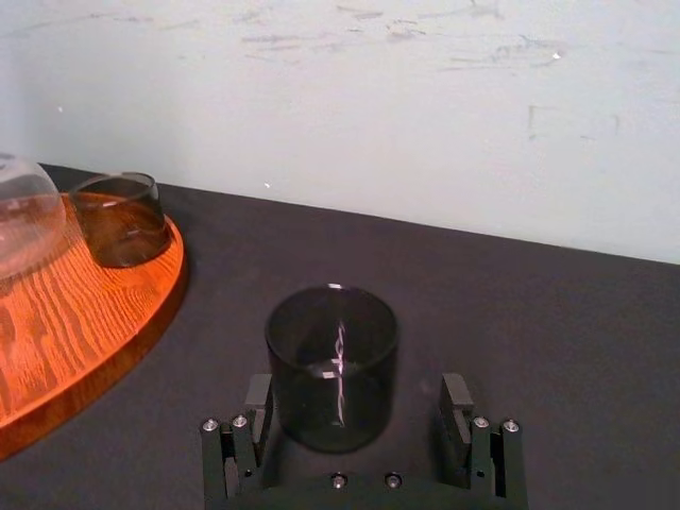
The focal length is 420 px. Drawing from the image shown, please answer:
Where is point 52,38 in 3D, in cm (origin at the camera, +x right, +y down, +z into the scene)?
(-33.0, -25.4, 47.3)

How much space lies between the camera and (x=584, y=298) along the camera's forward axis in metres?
0.306

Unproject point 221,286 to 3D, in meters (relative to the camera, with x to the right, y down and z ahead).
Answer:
(-0.095, 0.019, 0.327)

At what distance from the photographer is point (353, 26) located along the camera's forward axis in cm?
35.2

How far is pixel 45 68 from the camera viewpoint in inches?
19.64

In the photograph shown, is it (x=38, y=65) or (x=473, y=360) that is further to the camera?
(x=38, y=65)

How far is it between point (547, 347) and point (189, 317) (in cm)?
24.2

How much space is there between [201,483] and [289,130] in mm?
328

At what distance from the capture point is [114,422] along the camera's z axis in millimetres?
225

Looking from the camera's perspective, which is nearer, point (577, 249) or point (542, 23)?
point (542, 23)

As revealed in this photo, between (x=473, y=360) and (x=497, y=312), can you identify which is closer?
(x=473, y=360)

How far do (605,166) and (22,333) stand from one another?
0.451 m

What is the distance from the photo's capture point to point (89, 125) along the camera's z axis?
0.520 m

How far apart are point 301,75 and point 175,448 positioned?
32.6 cm

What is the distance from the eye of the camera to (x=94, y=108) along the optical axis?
0.503 meters

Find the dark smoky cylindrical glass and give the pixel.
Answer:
(330, 361)

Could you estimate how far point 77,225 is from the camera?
411mm

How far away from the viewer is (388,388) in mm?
202
